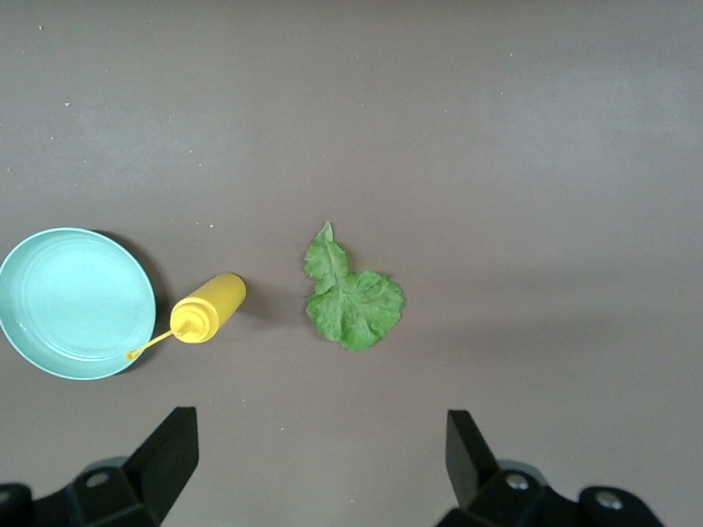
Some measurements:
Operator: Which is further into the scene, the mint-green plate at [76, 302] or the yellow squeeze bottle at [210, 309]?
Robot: mint-green plate
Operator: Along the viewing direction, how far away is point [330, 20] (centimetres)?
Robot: 50.2
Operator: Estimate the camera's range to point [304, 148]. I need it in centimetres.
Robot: 52.6
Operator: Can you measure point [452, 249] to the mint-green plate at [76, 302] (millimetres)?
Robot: 493
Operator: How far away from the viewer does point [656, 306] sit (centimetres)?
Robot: 56.3
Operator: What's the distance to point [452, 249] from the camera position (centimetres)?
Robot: 54.9
